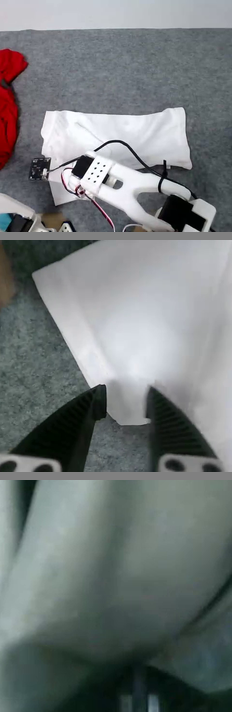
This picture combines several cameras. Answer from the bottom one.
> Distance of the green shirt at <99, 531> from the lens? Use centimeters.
approximately 8.7cm
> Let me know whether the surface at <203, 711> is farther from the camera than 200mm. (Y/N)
N
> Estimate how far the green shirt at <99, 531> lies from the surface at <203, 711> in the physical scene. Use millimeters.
approximately 45mm
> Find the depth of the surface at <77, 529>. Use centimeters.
approximately 8.6cm
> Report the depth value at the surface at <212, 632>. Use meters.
approximately 0.108m
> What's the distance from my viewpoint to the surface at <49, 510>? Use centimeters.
approximately 8.6cm
